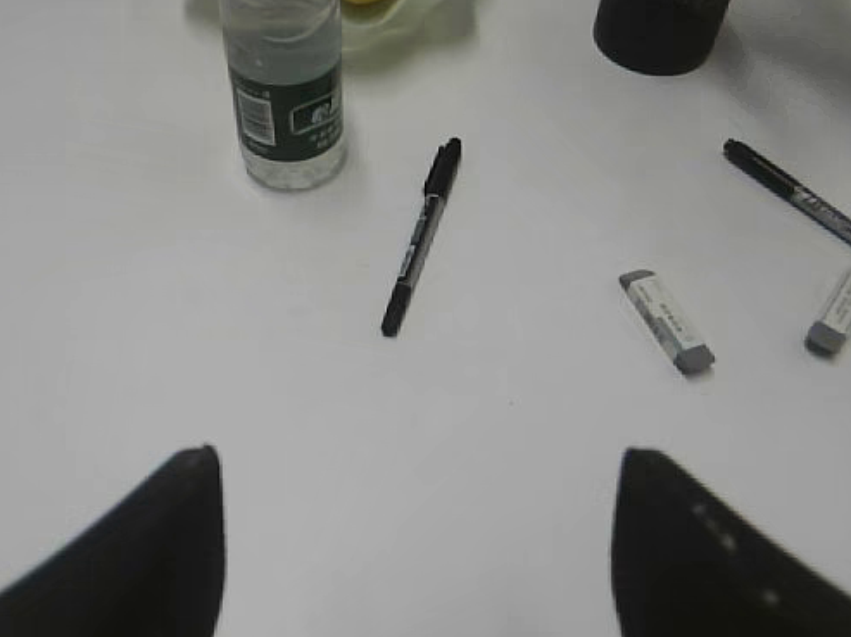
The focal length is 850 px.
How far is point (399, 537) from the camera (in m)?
0.358
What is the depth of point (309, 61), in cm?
41.3
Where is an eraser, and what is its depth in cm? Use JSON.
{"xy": [667, 323], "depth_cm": 41.8}
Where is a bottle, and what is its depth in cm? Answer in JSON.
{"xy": [285, 90], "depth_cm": 41.9}
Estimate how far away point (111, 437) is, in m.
0.383
